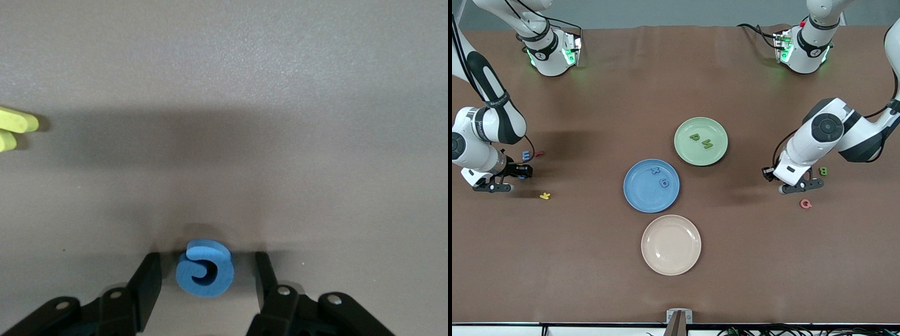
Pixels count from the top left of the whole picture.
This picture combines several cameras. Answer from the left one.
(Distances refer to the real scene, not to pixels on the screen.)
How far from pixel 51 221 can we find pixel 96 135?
0.056 m

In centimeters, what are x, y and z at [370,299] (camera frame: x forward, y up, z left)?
(16.0, -7.8, -8.6)

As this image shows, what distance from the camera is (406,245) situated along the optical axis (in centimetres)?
15.2

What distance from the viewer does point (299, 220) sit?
147mm

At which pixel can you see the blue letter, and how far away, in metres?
(203, 268), 0.145 metres

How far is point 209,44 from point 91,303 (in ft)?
0.418

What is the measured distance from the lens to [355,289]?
15.8cm

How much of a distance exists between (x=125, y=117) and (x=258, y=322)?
106 millimetres

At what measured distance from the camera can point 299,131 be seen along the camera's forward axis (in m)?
0.136

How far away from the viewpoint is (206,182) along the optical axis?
0.141m

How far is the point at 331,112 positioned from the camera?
13.3cm

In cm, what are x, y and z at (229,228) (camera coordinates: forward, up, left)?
(14.8, -3.2, -0.2)

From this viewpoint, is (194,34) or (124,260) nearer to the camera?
(194,34)

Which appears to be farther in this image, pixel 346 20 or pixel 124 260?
pixel 124 260

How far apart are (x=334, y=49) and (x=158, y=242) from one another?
134 mm

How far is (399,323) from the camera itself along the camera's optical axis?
0.539 ft

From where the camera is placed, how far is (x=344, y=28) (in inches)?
4.90
